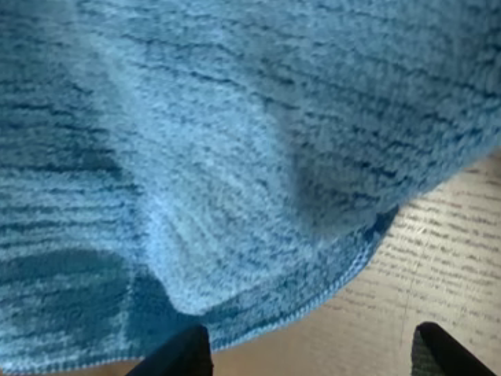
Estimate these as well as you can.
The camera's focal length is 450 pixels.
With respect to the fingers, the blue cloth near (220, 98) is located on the left.
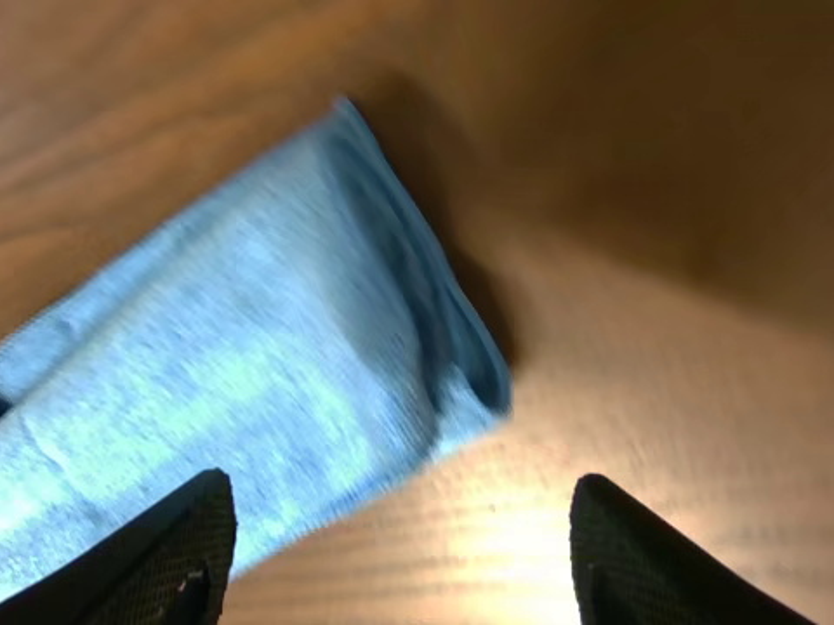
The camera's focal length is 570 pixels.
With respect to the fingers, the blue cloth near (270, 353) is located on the left.
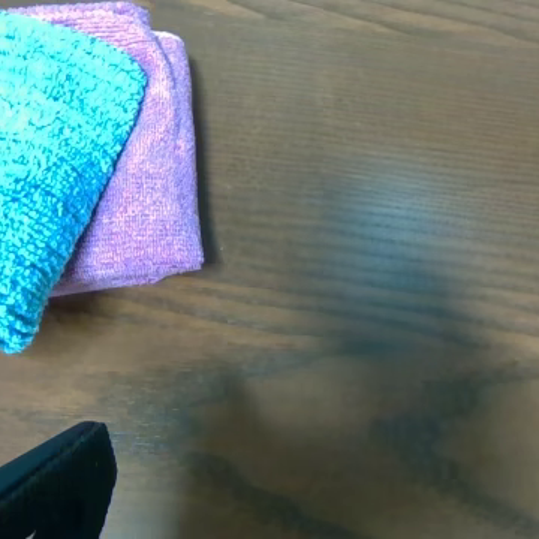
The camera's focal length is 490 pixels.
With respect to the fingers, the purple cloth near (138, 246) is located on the left.
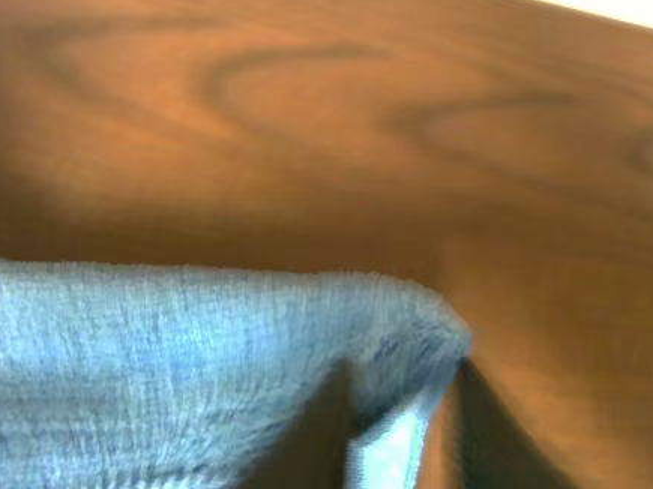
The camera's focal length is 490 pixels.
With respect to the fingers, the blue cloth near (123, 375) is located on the left.
